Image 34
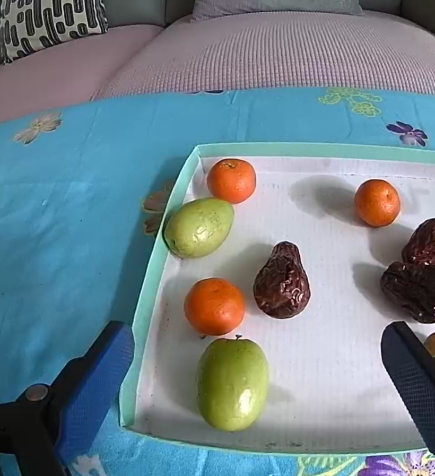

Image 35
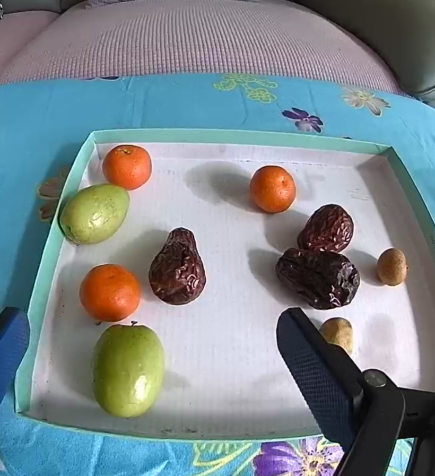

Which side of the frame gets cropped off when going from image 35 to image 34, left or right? right
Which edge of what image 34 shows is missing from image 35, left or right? left
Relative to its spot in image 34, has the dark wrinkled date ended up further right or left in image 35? left
